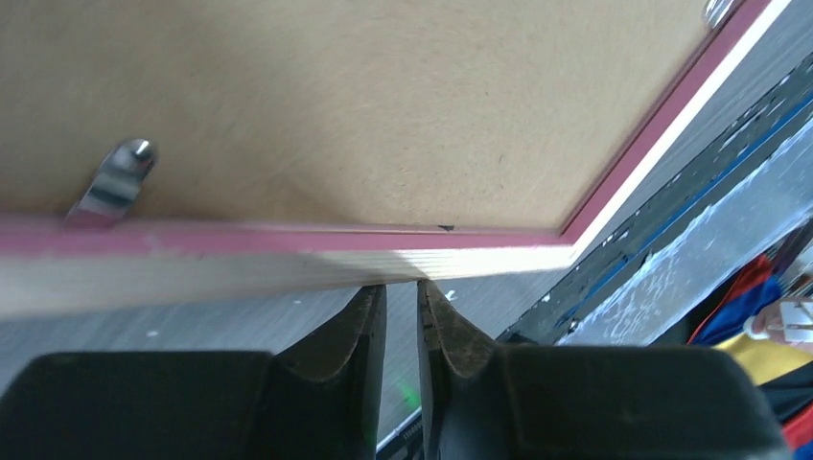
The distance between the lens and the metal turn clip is 9 cm.
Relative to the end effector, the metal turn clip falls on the left.
